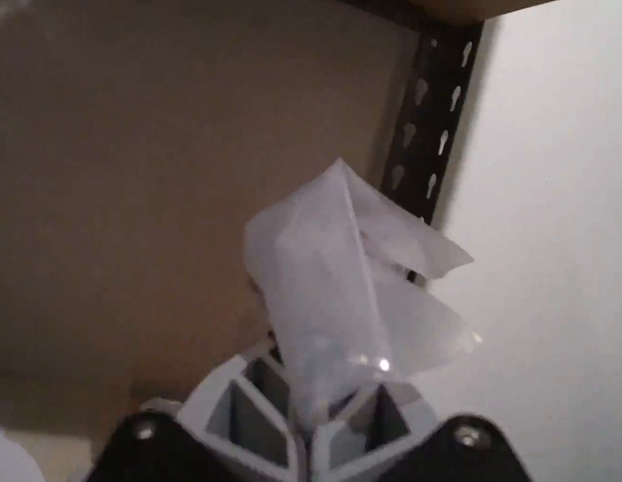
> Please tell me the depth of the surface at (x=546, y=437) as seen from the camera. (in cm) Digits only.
57.8
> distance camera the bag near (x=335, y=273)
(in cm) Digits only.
12.0
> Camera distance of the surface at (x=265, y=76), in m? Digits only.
0.355
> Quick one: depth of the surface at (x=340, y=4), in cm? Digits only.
34.8
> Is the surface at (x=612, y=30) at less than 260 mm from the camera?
No
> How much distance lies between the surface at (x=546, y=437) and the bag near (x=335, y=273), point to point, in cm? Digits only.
60.4
